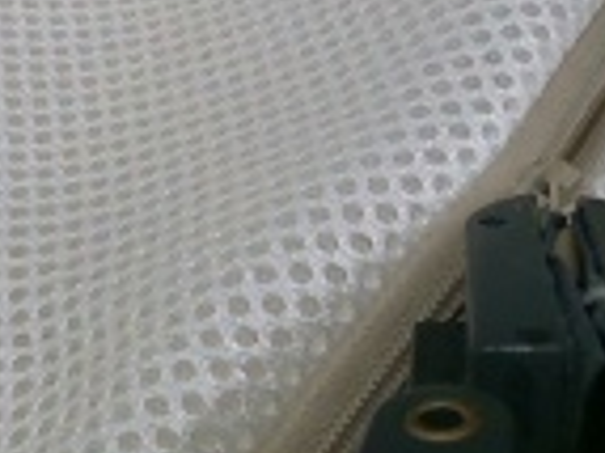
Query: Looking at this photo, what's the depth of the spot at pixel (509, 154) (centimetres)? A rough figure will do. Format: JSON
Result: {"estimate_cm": 14}
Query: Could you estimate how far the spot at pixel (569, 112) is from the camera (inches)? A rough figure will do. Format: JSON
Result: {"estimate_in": 6}
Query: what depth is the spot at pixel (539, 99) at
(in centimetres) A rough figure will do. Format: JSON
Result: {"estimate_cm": 15}
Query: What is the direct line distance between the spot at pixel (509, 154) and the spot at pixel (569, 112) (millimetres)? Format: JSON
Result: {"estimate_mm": 20}
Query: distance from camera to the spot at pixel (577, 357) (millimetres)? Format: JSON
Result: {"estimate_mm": 78}
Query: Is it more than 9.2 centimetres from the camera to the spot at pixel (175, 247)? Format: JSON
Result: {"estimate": true}
